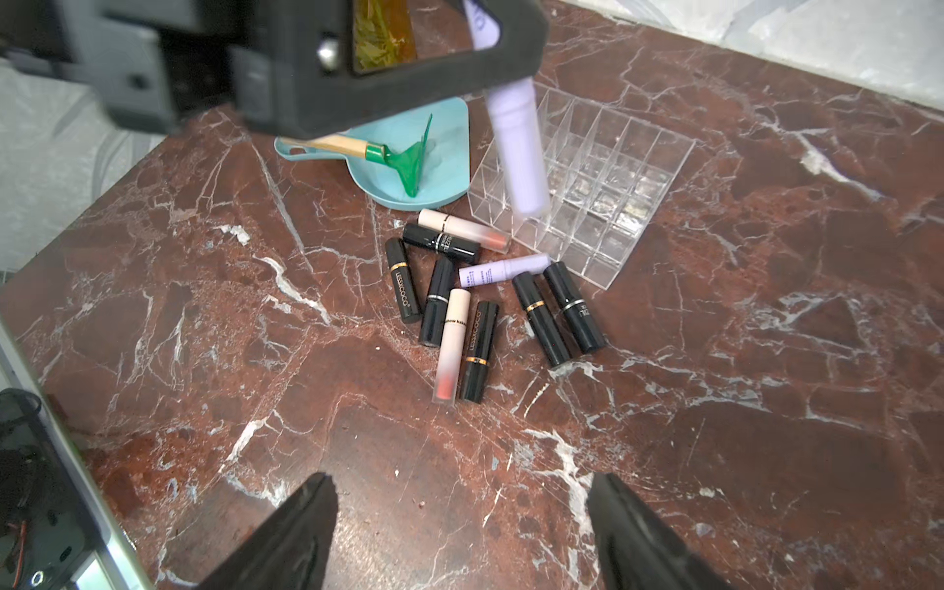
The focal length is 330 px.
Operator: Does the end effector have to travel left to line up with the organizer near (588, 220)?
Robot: no
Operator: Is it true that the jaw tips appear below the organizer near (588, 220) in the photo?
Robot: yes
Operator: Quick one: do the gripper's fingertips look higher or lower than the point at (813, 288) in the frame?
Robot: lower
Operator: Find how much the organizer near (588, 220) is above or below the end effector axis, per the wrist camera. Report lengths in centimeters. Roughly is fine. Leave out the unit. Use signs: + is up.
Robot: 1
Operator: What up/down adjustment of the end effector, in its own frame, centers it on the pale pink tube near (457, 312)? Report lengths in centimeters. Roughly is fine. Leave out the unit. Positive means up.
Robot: -5
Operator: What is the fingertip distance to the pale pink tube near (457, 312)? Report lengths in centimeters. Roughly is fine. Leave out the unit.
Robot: 19
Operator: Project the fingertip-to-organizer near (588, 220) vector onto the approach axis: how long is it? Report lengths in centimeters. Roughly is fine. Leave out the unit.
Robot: 24
